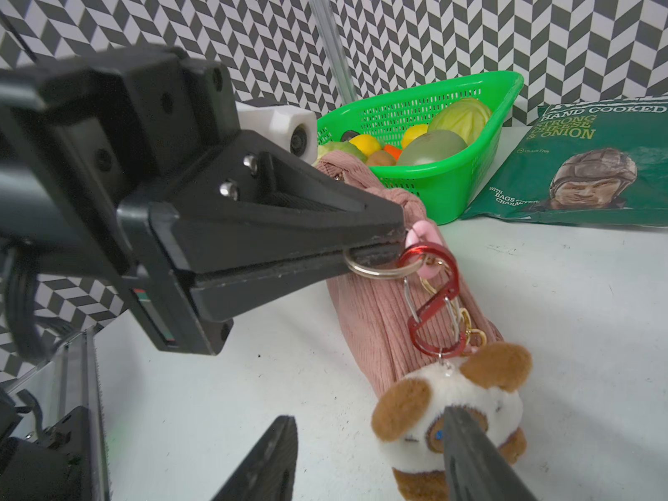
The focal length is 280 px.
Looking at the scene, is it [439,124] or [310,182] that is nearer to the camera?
[310,182]

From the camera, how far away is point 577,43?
369 mm

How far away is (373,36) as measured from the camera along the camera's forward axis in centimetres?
58.9

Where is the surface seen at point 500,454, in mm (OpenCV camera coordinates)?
(38, 43, 60)

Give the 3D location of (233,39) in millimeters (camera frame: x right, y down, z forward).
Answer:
(-197, -387, 574)

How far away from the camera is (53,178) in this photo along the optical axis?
78 mm

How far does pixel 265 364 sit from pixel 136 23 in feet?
1.798

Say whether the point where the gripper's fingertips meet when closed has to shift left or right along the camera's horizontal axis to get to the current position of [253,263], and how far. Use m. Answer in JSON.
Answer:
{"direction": "left", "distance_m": 0.037}

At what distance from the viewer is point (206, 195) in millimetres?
94

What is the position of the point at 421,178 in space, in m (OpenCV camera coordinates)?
(0.091, -0.069, 0.288)

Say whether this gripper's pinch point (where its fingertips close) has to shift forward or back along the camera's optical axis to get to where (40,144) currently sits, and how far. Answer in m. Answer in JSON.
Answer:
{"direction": "back", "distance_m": 0.018}

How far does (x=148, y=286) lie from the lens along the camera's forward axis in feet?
0.325

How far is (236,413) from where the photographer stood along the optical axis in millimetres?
268

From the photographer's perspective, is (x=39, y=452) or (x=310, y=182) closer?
(x=310, y=182)

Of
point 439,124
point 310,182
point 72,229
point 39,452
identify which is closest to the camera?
point 72,229

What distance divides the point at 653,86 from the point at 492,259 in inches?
12.53

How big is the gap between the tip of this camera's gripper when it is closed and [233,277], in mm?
64

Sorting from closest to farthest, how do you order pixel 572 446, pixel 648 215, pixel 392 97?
pixel 572 446, pixel 648 215, pixel 392 97

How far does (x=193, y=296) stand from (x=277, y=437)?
0.053 meters

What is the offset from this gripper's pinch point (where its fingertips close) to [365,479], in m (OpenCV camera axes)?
(0.013, 0.096, 0.098)

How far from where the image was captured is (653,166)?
0.249 m

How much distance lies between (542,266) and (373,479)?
0.224 meters

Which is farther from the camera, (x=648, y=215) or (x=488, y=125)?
(x=488, y=125)

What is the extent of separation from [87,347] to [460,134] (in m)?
0.641

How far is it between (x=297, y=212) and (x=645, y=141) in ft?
1.242

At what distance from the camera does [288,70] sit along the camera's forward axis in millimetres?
665

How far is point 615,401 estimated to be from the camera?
0.547 feet
